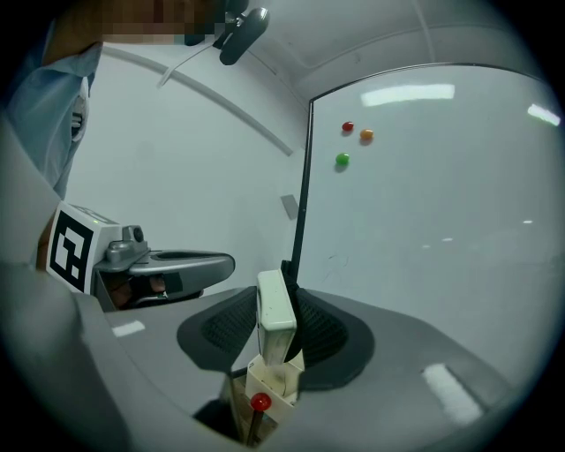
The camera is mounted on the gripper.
**Question:** Would you say point (x=250, y=205) lies more than 50 cm from where the camera is?
1: No
2: Yes
**Answer:** 2: Yes

**Question:** Looking at this photo, what's the depth of the eraser at pixel (x=274, y=305)?
1: 9 cm
2: 16 cm
**Answer:** 1: 9 cm

**Question:** Now determine: point (x=195, y=296) or point (x=244, y=122), which is farther from the camera?
1: point (x=244, y=122)
2: point (x=195, y=296)
**Answer:** 1: point (x=244, y=122)

**Question:** Please tell me the depth of point (x=292, y=333) as seen from the camera.
1: 5 cm
2: 8 cm
**Answer:** 2: 8 cm

**Question:** Camera-wise, point (x=168, y=204) or point (x=259, y=170), which is closer?
1: point (x=259, y=170)
2: point (x=168, y=204)
**Answer:** 2: point (x=168, y=204)

**Question:** Camera distance of point (x=245, y=230)?
1: 190 cm
2: 91 cm
3: 132 cm
**Answer:** 2: 91 cm

**Question:** What is the distance between the eraser at pixel (x=274, y=305) and point (x=168, y=204), measured point to point?
1: 139 cm
2: 79 cm
3: 45 cm
4: 245 cm
**Answer:** 2: 79 cm

**Question:** Estimate how far point (x=245, y=230) lies from point (x=250, y=205) in the physical scene.
1: 19 cm
2: 36 cm
**Answer:** 1: 19 cm

